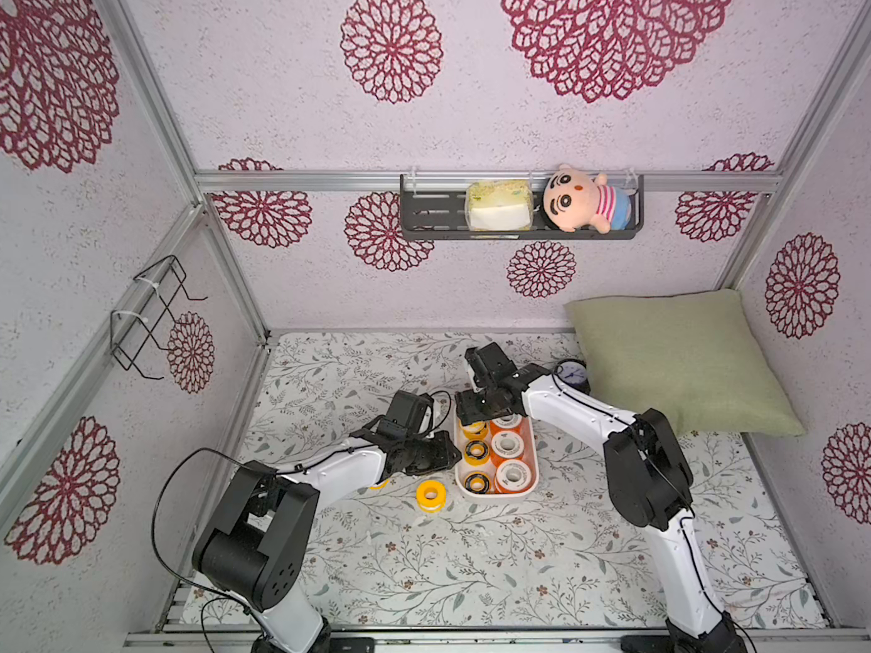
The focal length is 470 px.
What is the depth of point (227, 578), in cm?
46.9
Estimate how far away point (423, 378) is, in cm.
114.1
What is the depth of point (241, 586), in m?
0.46
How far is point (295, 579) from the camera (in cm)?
50.6
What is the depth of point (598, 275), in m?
1.17
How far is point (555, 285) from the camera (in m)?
1.20
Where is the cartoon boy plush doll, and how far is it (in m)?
(571, 200), 0.860 m
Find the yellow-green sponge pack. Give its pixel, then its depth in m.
(491, 206), 0.924 m
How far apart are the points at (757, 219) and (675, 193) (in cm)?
19.1
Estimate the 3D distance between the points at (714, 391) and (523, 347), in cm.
45.5
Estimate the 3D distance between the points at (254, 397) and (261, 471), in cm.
69.3
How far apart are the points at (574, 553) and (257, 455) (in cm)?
68.5
